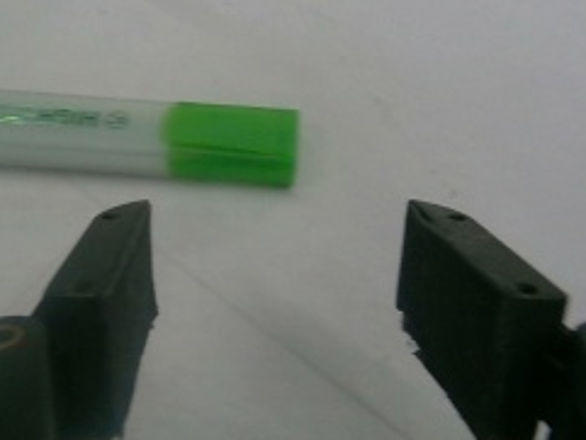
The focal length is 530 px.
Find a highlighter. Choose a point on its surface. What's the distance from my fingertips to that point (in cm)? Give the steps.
Where the fingertips would meet: at (272, 241), depth ≈ 11.2 cm
Highlighter: at (113, 142), depth ≈ 16.2 cm
Forward = object depth − fingertip depth = 16.2 − 11.2 = 5.0 cm
Right of the fingertips ≈ -4.5 cm
Down from the fingertips ≈ -2.8 cm
Straight-line distance = √(forward² + right² + down²) = √(5.0² + (-4.5)² + (-2.8)²) = 7.3 cm
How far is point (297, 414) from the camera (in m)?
0.138
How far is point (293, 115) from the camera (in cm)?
16.4
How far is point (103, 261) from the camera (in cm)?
7.8
